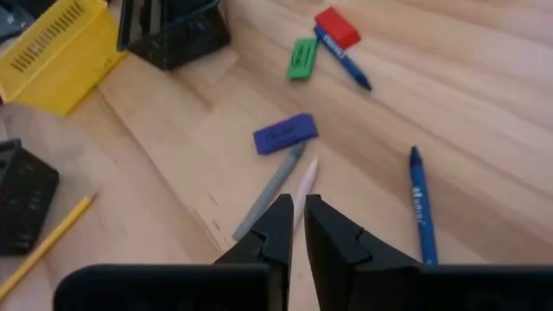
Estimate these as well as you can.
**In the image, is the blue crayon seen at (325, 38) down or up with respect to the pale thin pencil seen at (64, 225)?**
Up

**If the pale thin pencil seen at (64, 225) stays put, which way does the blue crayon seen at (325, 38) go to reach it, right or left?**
Left

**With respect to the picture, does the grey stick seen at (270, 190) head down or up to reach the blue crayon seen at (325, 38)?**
Up

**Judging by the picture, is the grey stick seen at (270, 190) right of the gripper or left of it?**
Left

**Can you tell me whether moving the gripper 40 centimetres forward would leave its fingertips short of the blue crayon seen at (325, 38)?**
No

